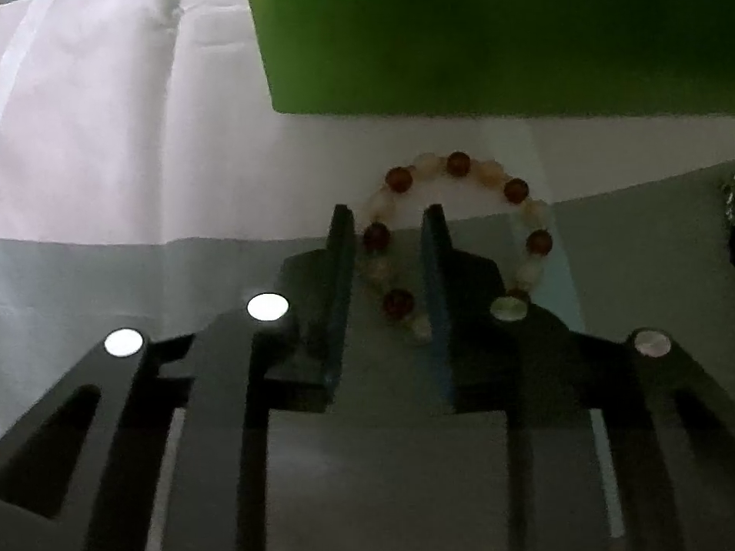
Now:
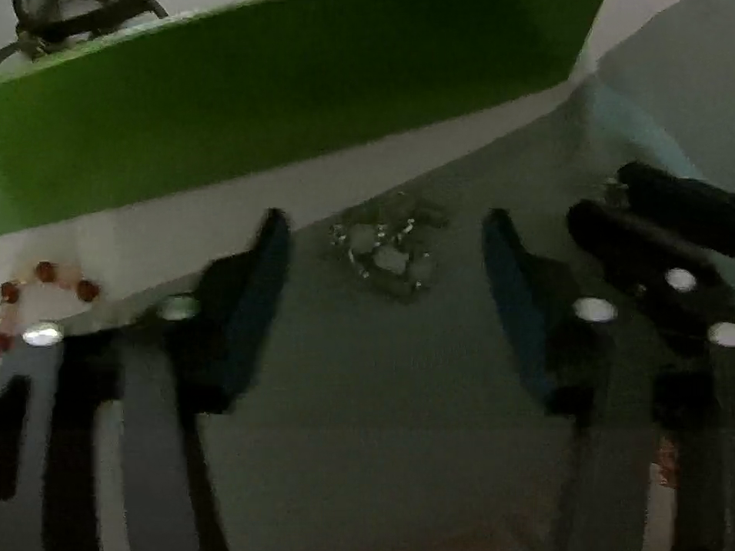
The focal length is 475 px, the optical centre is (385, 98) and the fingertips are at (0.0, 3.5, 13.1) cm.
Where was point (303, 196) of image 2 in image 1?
[675, 147]
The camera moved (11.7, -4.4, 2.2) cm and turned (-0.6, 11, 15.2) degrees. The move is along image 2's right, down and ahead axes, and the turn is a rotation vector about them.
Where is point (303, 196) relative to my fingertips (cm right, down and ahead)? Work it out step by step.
Match in image 1: (675, 147)
Lens distortion: too large to triangulate
Depth: about 15.4 cm
Right of the camera = (x - centre x) * depth / focal length = (303 - 385) * 15.4 / 475 = -2.7 cm
Down from the camera = (y - centre y) * depth / focal length = (196 - 98) * 15.4 / 475 = 3.2 cm
From the fingertips = (right, down, depth) - fingertips = (-2.7, 3.2, 15.4) - (0.0, 3.5, 13.1) = (-2.7, -0.3, 2.3) cm
Between the fingers? no
